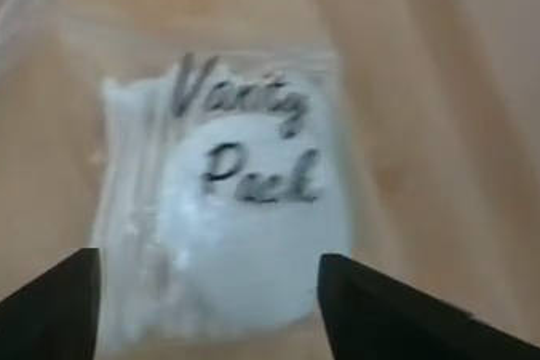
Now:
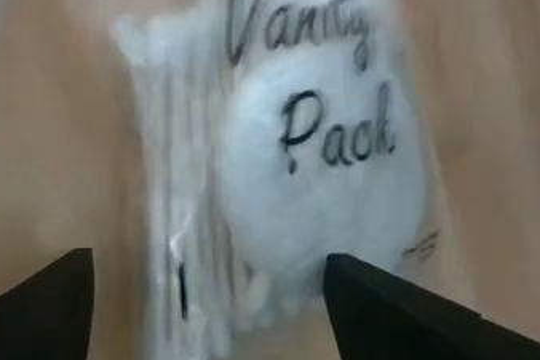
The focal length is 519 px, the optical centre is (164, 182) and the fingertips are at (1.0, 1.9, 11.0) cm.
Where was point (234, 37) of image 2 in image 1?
[179, 98]
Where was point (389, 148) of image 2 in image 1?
[306, 197]
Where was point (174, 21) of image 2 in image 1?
[140, 84]
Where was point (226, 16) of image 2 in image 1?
[175, 83]
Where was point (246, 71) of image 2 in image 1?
[186, 123]
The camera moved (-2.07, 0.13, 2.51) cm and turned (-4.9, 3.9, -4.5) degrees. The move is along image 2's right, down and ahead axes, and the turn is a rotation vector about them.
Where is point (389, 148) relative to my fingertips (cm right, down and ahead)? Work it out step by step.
In image 1: (306, 197)
Lens distortion: small
Without the rotation = (306, 197) rotated by (4.9, -3.9, 4.5) degrees = (269, 162)
Shift in x = 269 - 389 = -120 px
Pixels from centre = 269 - 164 = 105 px
Depth = (focal length * move right - pixels from centre * move ahead) / shift = (519 * (-2.07) - 105 * 2.51) / (-120) = (-1074.33 - 263.55) / (-120) = -1337.88 / (-120) = 11.1 cm
Right of the camera = (x - centre x) * depth / focal length = (389 - 164) * 11.1 / 519 = 4.8 cm
Down from the camera = (y - centre y) * depth / focal length = (148 - 182) * 11.1 / 519 = -0.7 cm
Offset = (right, down, depth) - fingertips = (4.8, -0.7, 11.1) - (1.0, 1.9, 11.0) = (3.8, -2.6, 0.1) cm
Would closing now pinch that exact spot? no
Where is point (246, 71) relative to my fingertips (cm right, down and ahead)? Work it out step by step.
In image 1: (186, 123)
Lens distortion: small
Without the rotation = (186, 123) rotated by (4.9, -3.9, 4.5) degrees = (157, 78)
Shift in x = 157 - 246 = -89 px
Pixels from centre = 157 - 164 = -7 px
Depth = (focal length * move right - pixels from centre * move ahead) / shift = (519 * (-2.07) - (-7) * 2.51) / (-89) = (-1074.33 - (-17.57)) / (-89) = -1056.76 / (-89) = 11.9 cm
Right of the camera = (x - centre x) * depth / focal length = (246 - 164) * 11.9 / 519 = 1.9 cm
Down from the camera = (y - centre y) * depth / focal length = (71 - 182) * 11.9 / 519 = -2.5 cm
Offset = (right, down, depth) - fingertips = (1.9, -2.5, 11.9) - (1.0, 1.9, 11.0) = (0.9, -4.4, 0.9) cm
Would closing now pinch that exact spot? no
